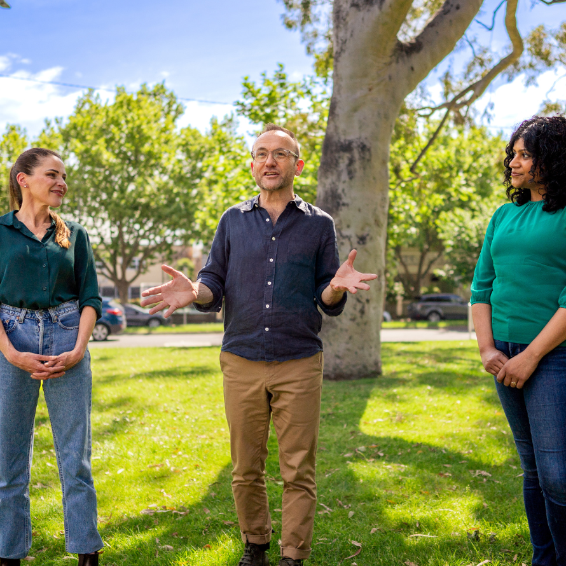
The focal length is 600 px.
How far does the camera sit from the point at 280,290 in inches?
120

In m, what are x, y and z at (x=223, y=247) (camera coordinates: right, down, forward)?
(-0.32, -0.19, 3.26)

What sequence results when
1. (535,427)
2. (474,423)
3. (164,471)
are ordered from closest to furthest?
(535,427), (164,471), (474,423)

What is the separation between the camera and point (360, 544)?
142 inches

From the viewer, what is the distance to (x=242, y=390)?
308 centimetres

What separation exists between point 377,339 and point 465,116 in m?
7.23

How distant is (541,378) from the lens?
260cm

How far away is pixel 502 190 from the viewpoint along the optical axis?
36425mm

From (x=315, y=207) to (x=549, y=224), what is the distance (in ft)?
3.96

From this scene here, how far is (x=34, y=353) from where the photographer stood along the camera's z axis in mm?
2957

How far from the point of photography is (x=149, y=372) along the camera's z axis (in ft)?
33.4

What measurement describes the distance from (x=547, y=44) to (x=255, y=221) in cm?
1278

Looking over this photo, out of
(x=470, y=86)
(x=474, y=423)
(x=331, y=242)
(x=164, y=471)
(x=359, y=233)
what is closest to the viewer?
(x=331, y=242)

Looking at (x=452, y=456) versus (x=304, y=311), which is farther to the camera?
(x=452, y=456)

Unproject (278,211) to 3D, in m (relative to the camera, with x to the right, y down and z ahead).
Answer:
(-0.02, -0.39, 3.21)

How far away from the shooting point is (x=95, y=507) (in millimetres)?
3159

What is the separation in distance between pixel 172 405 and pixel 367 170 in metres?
4.06

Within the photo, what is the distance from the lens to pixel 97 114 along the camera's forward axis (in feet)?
102

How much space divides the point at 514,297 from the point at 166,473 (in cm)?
338

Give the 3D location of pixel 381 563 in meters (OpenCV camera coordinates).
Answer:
(0.56, 1.59, 3.37)

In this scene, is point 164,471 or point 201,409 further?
point 201,409

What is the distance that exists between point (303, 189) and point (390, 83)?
11270 mm
